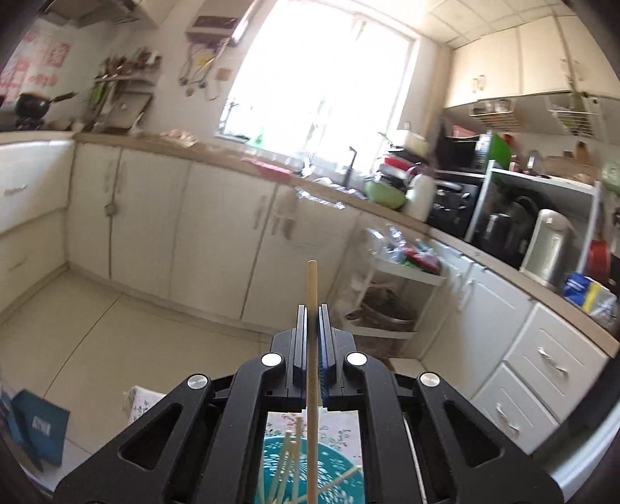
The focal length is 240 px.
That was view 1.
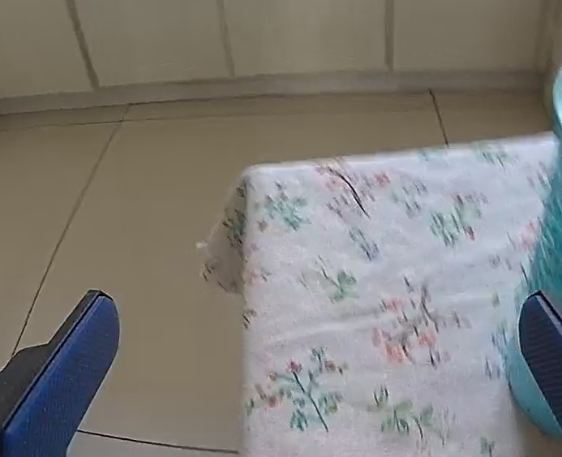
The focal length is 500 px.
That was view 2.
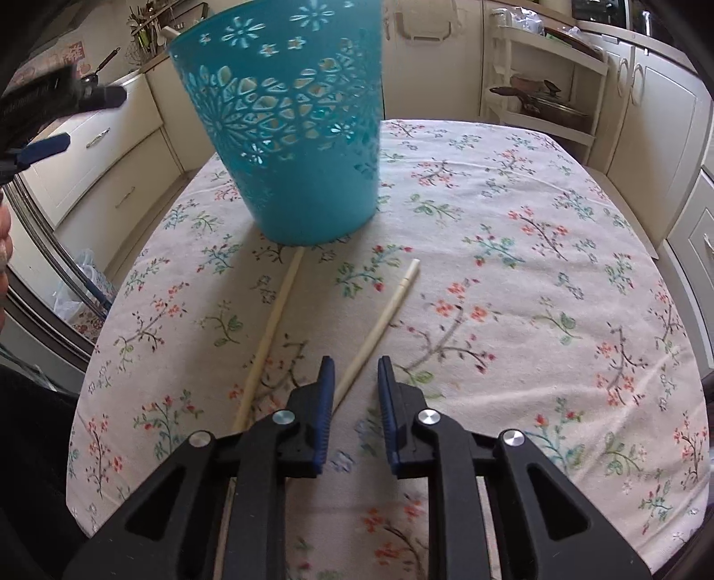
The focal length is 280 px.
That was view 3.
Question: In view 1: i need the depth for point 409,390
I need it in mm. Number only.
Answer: 68

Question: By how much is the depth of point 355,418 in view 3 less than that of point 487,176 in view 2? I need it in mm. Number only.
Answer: 224

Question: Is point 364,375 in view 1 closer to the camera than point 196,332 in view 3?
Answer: Yes

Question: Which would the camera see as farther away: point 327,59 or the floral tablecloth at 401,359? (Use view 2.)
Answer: point 327,59

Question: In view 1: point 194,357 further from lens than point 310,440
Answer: Yes

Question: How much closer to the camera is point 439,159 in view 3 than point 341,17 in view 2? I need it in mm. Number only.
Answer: 764

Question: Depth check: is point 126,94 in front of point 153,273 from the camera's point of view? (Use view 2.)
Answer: No

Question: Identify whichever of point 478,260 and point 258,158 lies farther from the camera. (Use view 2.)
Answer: point 258,158

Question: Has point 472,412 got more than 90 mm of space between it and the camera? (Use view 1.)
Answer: No

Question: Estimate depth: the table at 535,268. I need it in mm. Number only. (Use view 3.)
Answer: 154

